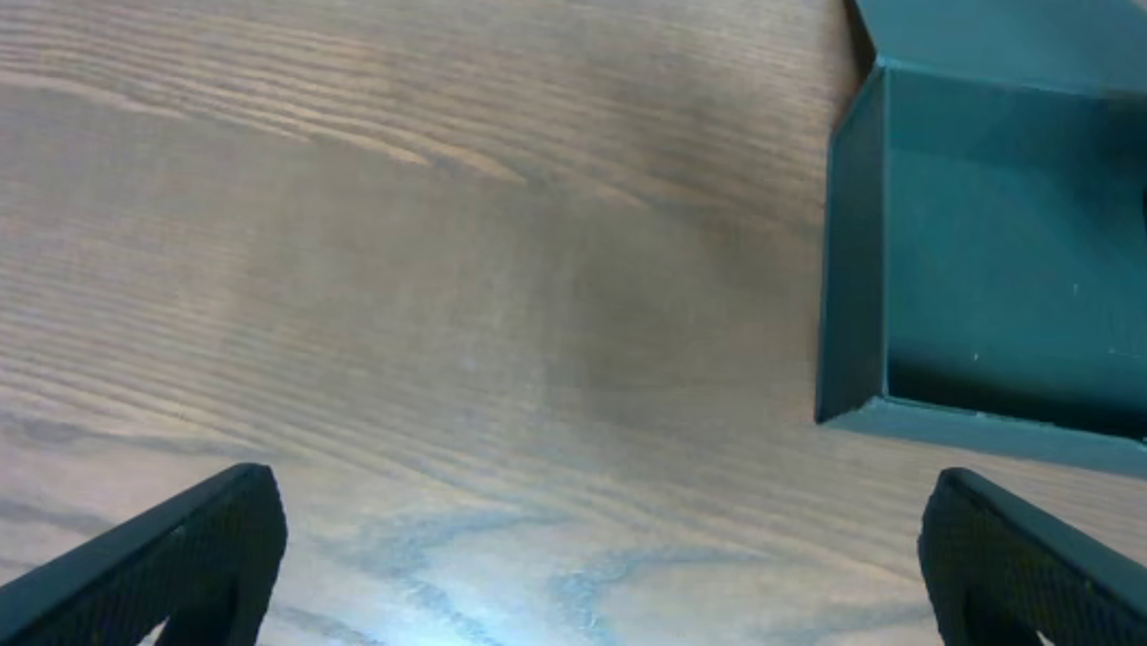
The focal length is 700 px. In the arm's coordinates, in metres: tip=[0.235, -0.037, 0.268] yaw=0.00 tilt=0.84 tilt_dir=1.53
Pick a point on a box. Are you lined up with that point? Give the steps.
Box: pixel (1053, 281)
Where the gripper would land, going straight down: (569, 533)
Offset right in the picture ≈ 0.284 m
Offset up in the picture ≈ 0.141 m
Picture right, in the arm's axes = (cos(yaw), sin(yaw)) = (cos(0.00), sin(0.00)) = (1.000, 0.000)
Picture up, in the arm's axes = (-sin(yaw), cos(yaw)) = (0.000, 1.000)
Move = offset right · picture right + offset up · picture up = 0.284 · (1.000, 0.000) + 0.141 · (0.000, 1.000) = (0.284, 0.141) m
Goal = tip + move = (0.235, -0.037) + (0.284, 0.141) = (0.519, 0.104) m
Distance to move = √(0.284² + 0.141²) = 0.317 m
Lined up (within 0.02 m)? 0.317 ≥ 0.02, so no
